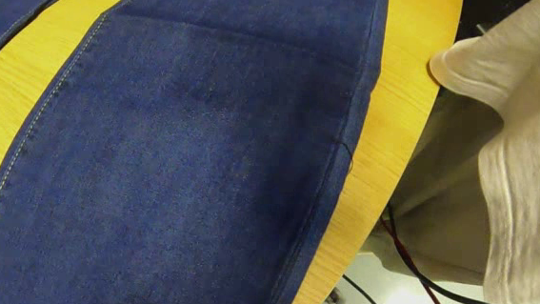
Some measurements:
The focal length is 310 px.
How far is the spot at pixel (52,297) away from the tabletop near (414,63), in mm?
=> 287
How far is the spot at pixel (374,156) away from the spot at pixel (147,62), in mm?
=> 151
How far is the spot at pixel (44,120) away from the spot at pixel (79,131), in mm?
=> 35
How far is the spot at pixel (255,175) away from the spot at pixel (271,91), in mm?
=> 58
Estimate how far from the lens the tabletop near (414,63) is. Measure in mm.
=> 198
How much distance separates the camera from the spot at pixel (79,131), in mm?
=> 154
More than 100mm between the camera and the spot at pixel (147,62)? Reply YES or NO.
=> YES.
